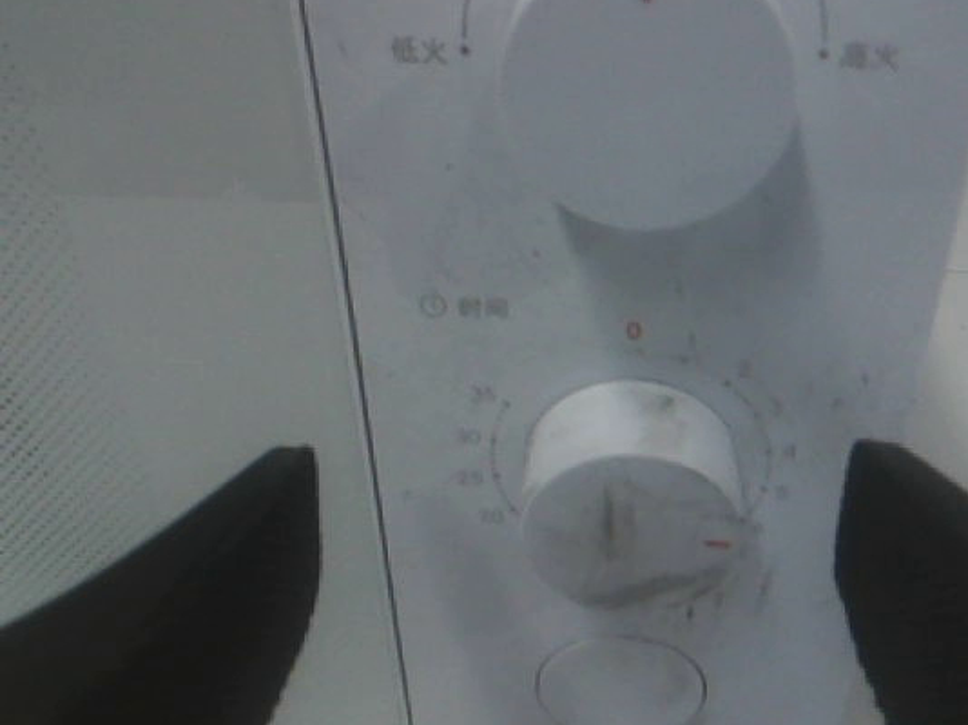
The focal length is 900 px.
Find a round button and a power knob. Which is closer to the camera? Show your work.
Round button: at (617, 689), depth ≈ 19.1 cm
Power knob: at (648, 91), depth ≈ 10.8 cm
Depths: 10.8 < 19.1
Closer to the camera: power knob
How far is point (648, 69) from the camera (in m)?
0.107
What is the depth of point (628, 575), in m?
0.150
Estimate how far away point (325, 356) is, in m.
0.152
